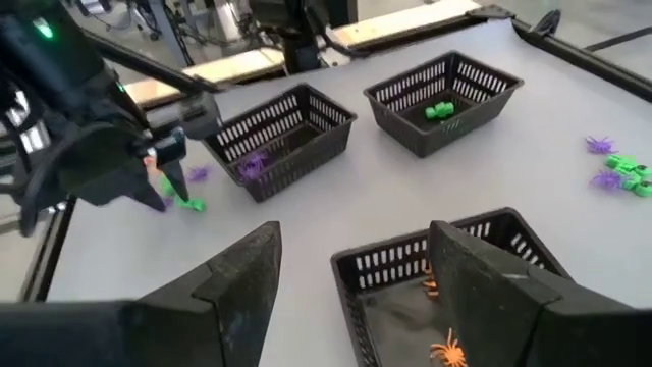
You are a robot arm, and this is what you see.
Input: Need depth of the point at (113, 130) from the camera. (in cm) Answer in JSON.
Output: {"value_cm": 24.6}
Input: Need depth of the point at (274, 14) from the camera. (in cm) Answer in JSON.
Output: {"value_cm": 45.9}
Input: Need depth of the point at (242, 351) from the camera. (in cm) Answer in JSON.
Output: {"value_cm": 6.9}
Input: Need depth of the point at (272, 109) from the camera. (in cm) Answer in JSON.
Output: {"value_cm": 43.1}
